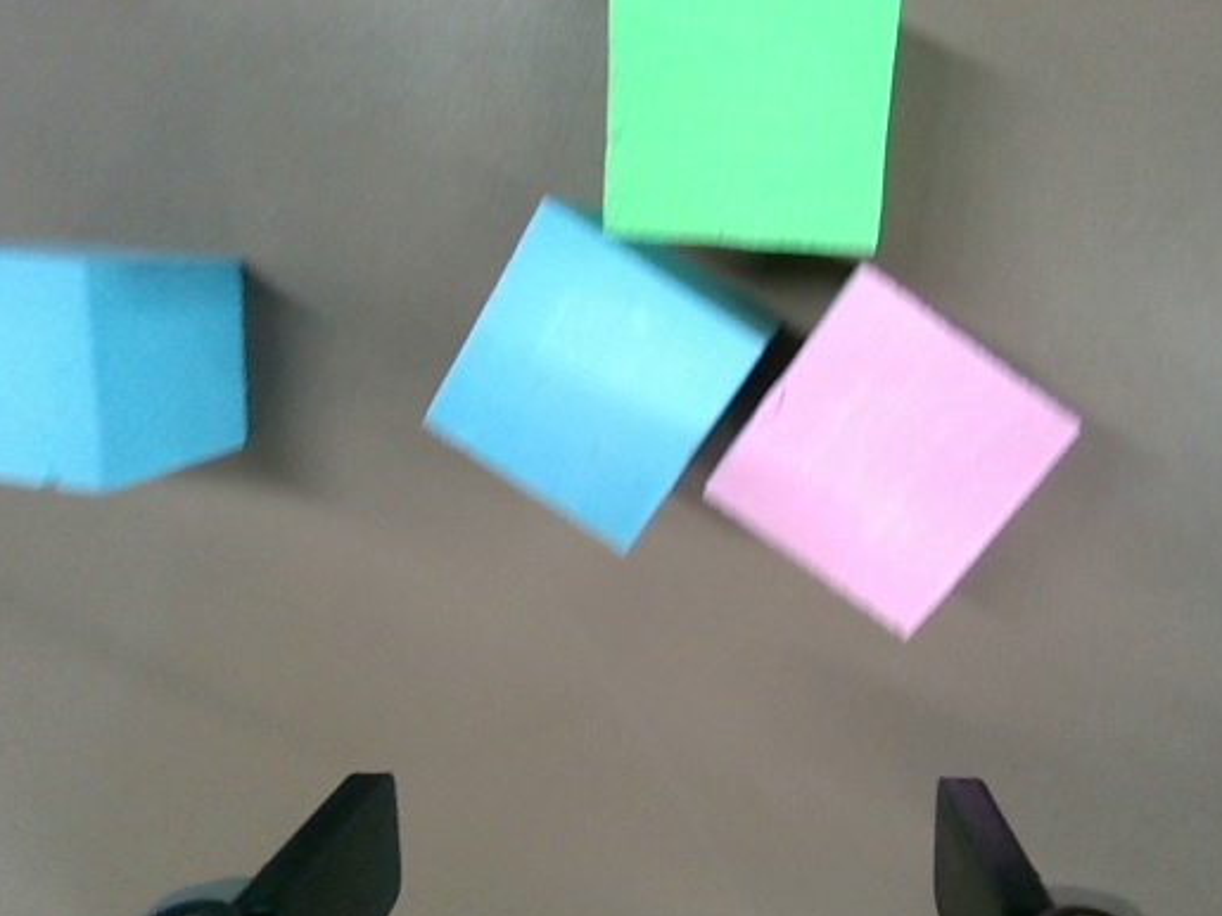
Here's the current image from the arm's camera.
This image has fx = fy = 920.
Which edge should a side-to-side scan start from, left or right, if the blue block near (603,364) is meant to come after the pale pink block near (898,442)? right
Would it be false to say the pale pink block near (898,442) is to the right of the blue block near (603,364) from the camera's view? no
